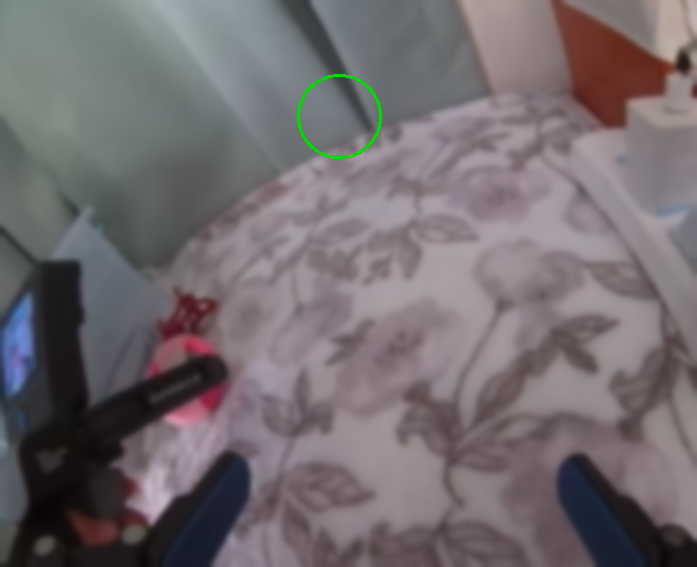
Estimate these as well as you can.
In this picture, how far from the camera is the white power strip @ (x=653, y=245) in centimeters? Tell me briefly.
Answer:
Somewhere near 12.8 centimeters.
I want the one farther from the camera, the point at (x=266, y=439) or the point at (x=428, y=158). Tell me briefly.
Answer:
The point at (x=428, y=158) is the farther one.
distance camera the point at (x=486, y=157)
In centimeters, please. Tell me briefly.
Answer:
27.1 centimeters.
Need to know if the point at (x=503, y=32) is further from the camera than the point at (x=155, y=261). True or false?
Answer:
False
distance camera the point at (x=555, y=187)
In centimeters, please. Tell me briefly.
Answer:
The camera is 21.2 centimeters from the point at (x=555, y=187).
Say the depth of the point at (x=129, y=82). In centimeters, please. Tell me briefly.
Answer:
Estimated at 29.8 centimeters.
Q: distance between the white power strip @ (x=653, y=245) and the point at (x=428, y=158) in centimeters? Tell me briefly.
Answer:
21.3 centimeters
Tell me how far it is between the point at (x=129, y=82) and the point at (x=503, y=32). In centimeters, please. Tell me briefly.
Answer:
37.5 centimeters or so.
